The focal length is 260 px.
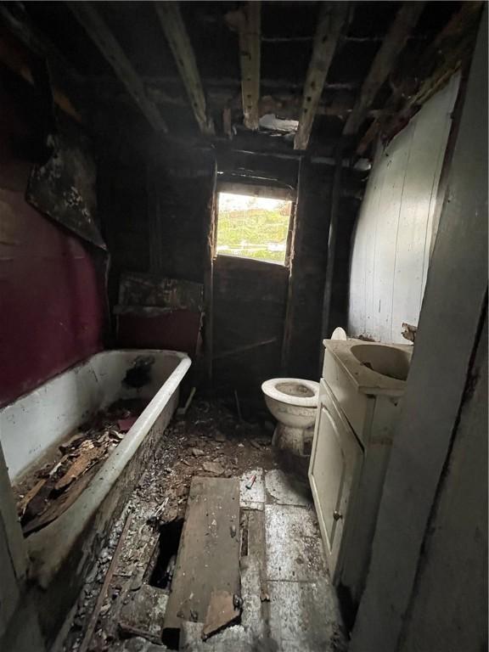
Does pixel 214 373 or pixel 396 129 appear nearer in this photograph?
pixel 396 129

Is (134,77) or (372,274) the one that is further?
(372,274)

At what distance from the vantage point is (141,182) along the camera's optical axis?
2.40m

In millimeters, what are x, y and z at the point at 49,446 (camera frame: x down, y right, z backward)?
(767, -1236, -1671)

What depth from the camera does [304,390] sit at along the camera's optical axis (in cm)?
207

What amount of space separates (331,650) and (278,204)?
290 centimetres

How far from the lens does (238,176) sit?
7.98ft

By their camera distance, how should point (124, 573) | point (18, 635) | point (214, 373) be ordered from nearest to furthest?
1. point (18, 635)
2. point (124, 573)
3. point (214, 373)

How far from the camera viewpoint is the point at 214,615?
3.42 feet

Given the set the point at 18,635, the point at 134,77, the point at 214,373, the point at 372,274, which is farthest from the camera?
the point at 214,373

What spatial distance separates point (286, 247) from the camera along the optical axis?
263cm

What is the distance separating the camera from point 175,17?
0.98 meters

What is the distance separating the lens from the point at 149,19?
44.6 inches

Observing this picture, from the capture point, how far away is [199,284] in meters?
2.56

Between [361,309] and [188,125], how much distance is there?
2081 mm

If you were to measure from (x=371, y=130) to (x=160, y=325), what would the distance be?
2268mm

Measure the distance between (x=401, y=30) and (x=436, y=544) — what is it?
160 cm

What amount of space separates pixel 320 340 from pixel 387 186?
56.1 inches

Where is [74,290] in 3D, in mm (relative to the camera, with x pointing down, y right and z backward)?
(-273, -1320, -2043)

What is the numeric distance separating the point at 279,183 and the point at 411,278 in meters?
1.64

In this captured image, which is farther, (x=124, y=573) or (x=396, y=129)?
(x=396, y=129)

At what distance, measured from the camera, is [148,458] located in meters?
1.67

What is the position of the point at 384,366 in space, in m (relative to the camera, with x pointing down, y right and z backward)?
(0.21, 0.71, -1.34)
